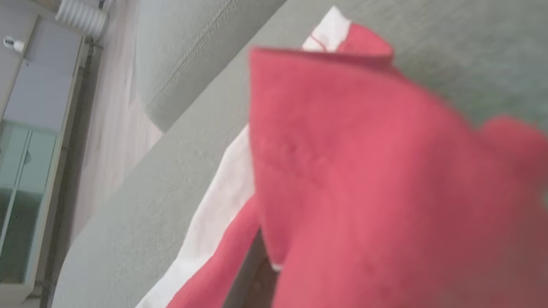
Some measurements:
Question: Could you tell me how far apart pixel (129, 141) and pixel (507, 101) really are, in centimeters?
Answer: 173.7 centimeters

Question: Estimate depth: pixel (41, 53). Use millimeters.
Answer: 2481 millimeters

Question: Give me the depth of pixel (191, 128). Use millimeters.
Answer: 258 millimeters

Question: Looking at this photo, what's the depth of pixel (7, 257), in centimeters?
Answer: 182.4 centimeters

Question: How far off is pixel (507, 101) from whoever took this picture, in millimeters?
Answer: 84 millimeters

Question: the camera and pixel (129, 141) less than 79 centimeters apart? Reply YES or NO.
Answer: NO

